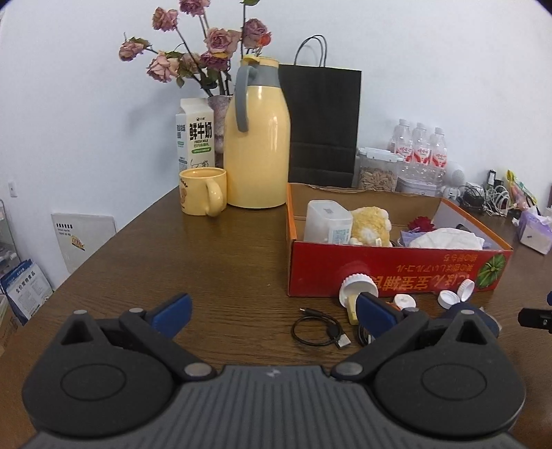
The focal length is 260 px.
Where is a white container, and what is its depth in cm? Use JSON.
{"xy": [328, 221], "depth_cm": 28.3}
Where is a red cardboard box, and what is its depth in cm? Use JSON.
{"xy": [397, 266], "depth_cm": 25.8}
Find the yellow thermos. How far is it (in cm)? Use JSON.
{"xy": [259, 145], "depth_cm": 47.4}
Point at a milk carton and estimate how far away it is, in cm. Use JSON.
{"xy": [195, 135], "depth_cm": 54.5}
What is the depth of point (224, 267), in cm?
33.4
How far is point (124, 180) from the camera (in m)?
0.791
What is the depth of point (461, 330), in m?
0.071
